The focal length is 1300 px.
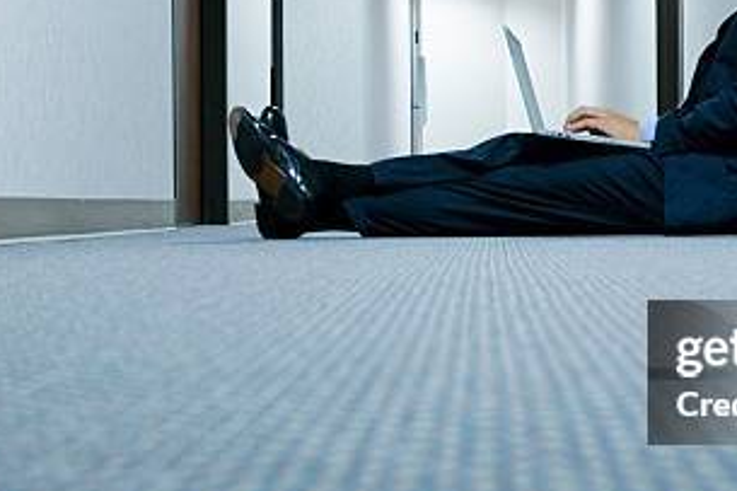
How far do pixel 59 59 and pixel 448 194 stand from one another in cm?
106

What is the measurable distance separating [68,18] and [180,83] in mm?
1046

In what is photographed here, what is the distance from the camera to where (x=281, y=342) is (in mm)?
854

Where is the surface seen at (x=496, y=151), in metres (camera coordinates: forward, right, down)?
(2.53, 0.25, -0.18)

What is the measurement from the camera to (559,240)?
7.66 ft

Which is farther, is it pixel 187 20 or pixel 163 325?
pixel 187 20

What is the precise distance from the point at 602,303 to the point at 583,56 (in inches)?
327

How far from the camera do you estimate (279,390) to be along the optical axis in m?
0.65

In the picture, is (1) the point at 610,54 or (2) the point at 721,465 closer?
(2) the point at 721,465

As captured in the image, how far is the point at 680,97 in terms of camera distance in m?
4.91

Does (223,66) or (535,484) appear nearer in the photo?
(535,484)

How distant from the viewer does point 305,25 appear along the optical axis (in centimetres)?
617

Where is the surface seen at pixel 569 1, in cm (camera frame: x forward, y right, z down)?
(1059, 165, -202)

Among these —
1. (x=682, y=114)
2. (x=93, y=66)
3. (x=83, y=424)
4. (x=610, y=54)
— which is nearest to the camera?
(x=83, y=424)

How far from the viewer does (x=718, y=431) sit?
476mm

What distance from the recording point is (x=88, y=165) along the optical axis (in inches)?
128

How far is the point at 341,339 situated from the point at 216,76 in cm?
354

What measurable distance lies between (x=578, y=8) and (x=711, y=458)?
30.5 ft

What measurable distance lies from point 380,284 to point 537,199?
3.95ft

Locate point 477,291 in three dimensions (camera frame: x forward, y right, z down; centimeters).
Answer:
(124, 10, 4)

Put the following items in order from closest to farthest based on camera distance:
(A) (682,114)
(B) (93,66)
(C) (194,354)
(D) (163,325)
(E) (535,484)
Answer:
(E) (535,484) → (C) (194,354) → (D) (163,325) → (A) (682,114) → (B) (93,66)

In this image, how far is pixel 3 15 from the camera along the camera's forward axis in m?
2.72

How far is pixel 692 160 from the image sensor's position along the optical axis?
99.0 inches
